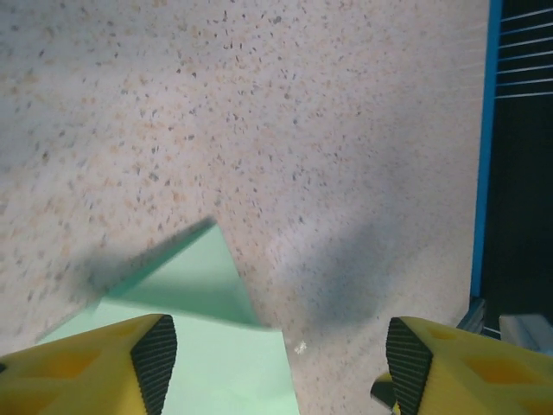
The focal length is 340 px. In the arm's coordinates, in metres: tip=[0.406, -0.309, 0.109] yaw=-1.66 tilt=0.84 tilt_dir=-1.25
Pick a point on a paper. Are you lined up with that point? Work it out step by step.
Paper: at (231, 369)
Going straight down, the gripper lands at: (137, 253)
Gap right in the image ≈ 0.044 m
Gap up in the image ≈ -0.079 m
Image right, in the arm's axes = (cos(yaw), sin(yaw)) = (cos(-1.66), sin(-1.66)) = (-0.089, -0.996)
Image up, in the arm's axes = (-sin(yaw), cos(yaw)) = (0.996, -0.089)
Move = gap right × image right + gap up × image up = 0.044 × (-0.089, -0.996) + (-0.079) × (0.996, -0.089) = (-0.083, -0.037) m
Target = tip + move = (0.406, -0.309) + (-0.083, -0.037) = (0.323, -0.346) m
Distance to move = √((-0.083)² + (-0.037)²) = 0.091 m
Lined up (within 0.02 m)? 0.091 ≥ 0.02, so no
